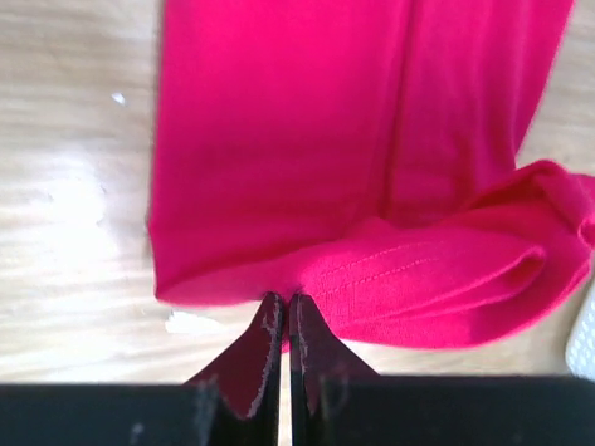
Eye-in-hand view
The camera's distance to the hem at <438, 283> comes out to 7.2 inches.
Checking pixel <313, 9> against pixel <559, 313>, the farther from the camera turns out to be pixel <559, 313>.
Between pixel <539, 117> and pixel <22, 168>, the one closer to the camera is pixel <22, 168>.
